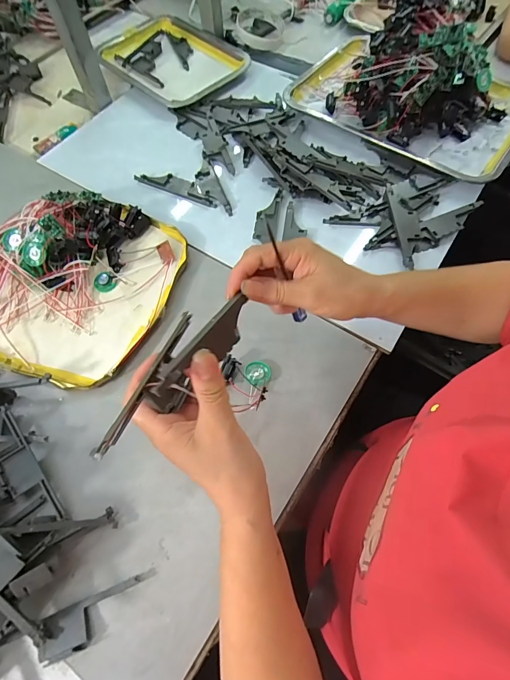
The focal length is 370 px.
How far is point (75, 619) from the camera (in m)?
0.309
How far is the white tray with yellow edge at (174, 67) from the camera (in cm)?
66.2
